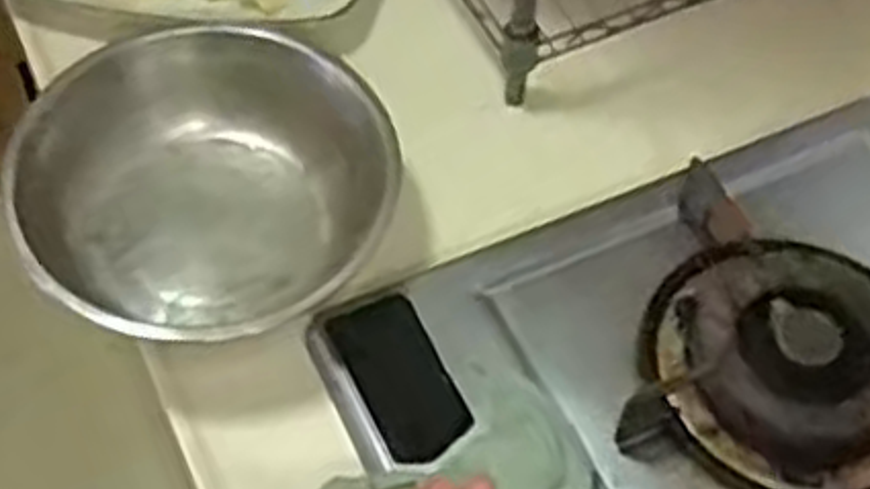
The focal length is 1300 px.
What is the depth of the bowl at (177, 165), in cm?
81.0
